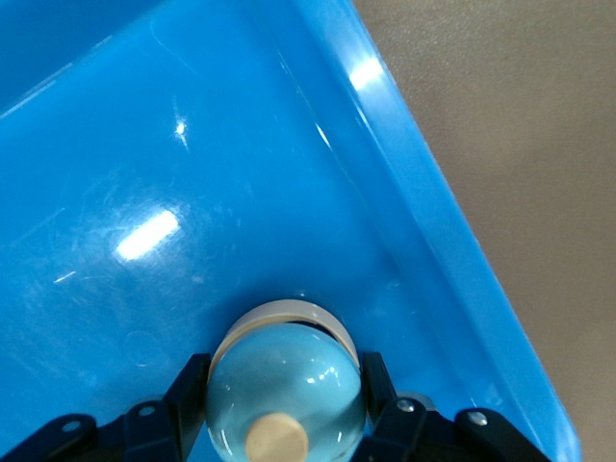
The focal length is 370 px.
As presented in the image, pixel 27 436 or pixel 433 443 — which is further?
pixel 27 436

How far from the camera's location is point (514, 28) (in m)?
0.14

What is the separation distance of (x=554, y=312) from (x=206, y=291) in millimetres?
146

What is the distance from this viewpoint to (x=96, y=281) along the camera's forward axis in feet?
0.51

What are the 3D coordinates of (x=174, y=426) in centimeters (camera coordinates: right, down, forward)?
(-4.2, 6.0, 11.3)

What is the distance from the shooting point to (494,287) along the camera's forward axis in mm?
121

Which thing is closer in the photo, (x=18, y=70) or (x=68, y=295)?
(x=18, y=70)

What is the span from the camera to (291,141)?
143mm

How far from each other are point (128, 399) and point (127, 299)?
0.156ft

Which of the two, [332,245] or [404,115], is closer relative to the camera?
[404,115]

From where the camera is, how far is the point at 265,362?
0.389ft

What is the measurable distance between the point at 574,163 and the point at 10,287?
0.773ft

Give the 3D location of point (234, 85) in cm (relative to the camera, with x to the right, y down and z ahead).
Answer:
(-2.9, -5.5, 14.0)

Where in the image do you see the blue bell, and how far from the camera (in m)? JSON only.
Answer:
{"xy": [287, 375], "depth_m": 0.117}

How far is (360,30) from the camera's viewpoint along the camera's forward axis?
109 millimetres

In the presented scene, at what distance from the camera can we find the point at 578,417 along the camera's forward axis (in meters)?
0.16

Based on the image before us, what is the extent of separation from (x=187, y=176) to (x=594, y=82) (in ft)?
0.52

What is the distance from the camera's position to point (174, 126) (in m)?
0.14
